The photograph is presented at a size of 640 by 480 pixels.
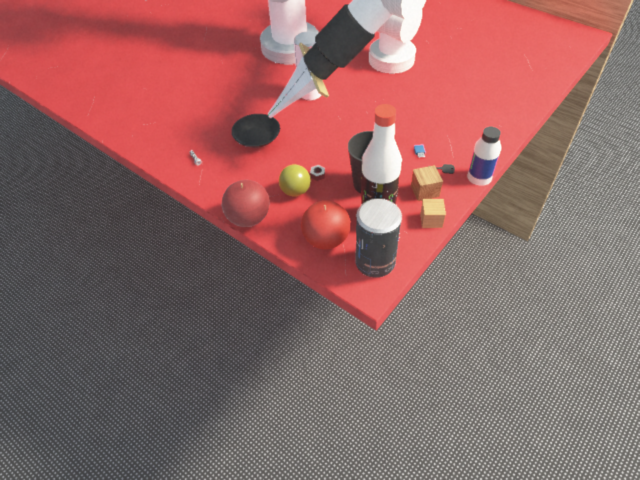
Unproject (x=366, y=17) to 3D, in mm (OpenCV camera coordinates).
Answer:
(72, -343, 835)

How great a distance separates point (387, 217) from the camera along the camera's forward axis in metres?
0.786

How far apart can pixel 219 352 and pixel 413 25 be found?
3.530 feet

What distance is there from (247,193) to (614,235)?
151.3 centimetres

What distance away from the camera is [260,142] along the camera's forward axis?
107.1 cm

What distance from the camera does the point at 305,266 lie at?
2.910ft

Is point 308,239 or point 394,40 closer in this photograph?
point 308,239

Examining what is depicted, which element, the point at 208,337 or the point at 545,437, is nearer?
the point at 545,437

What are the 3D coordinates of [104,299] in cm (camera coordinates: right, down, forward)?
(-71.3, 19.7, 179.2)

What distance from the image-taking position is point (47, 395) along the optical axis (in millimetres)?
1592

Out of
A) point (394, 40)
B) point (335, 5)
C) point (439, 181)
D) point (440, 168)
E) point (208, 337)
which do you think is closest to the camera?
point (439, 181)

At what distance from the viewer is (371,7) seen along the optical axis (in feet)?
2.712

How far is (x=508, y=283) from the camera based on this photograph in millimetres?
1776

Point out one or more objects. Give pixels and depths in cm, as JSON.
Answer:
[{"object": "bottle", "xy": [485, 156], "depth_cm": 93.0}, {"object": "bowl", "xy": [256, 130], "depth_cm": 109.4}]

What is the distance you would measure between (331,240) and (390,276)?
11.1 cm

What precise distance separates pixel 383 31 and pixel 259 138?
1.166 feet

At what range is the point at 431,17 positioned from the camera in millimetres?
1339

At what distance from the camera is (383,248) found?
2.635 feet
